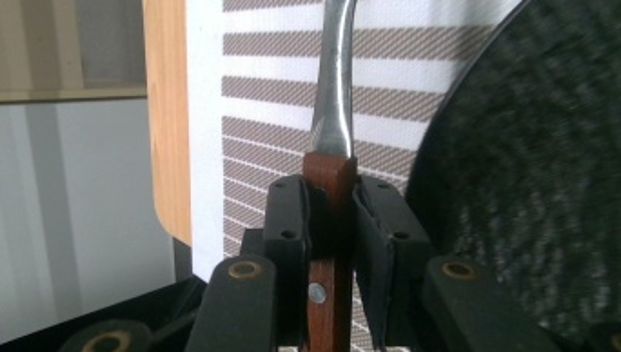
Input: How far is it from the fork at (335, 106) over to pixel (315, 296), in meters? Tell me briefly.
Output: Approximately 0.053 metres.
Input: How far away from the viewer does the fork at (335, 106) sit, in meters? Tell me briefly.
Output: It's about 0.113 metres away.
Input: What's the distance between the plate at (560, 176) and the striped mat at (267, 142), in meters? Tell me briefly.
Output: approx 0.136 metres
